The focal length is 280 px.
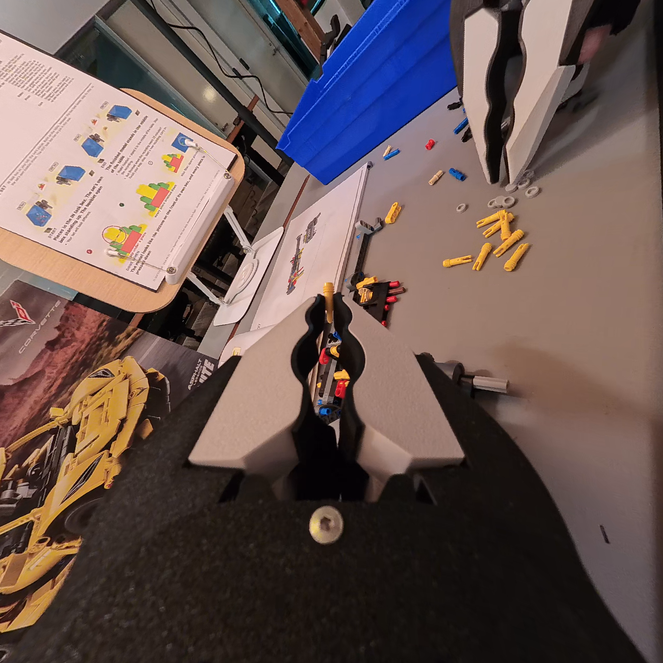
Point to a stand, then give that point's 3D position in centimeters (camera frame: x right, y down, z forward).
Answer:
(160, 298), at (-25.8, -4.9, 42.0)

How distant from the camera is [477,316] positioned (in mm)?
185

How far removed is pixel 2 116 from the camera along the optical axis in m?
0.400

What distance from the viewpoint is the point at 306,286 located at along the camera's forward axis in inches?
14.63

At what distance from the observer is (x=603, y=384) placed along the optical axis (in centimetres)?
12.6

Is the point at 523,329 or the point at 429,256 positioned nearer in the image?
the point at 523,329

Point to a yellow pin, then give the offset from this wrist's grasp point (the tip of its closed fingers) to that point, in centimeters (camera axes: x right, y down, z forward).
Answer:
(328, 299), offset (-0.1, -0.1, -1.6)

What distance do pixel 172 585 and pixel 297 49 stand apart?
6832 millimetres

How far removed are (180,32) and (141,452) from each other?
5.731m

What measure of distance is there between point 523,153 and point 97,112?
1.963ft

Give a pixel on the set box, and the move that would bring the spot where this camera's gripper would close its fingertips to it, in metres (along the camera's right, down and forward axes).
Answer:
(73,430), offset (-0.293, 0.126, 0.163)

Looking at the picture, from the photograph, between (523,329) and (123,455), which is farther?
(123,455)

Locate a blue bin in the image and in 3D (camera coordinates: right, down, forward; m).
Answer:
[366, 89], at (0.044, -0.310, 0.356)

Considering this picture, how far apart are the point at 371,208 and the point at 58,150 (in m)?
0.470

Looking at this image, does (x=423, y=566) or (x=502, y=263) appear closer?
(x=423, y=566)

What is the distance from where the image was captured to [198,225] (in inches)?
17.09

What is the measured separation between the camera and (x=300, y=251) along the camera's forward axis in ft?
1.452

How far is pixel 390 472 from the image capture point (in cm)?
6.7

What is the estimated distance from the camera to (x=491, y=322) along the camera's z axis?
0.176 m

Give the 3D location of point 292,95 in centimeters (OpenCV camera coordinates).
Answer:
(-66.0, -400.1, 472.3)

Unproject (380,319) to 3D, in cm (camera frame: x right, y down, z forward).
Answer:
(4.2, -1.1, 24.1)
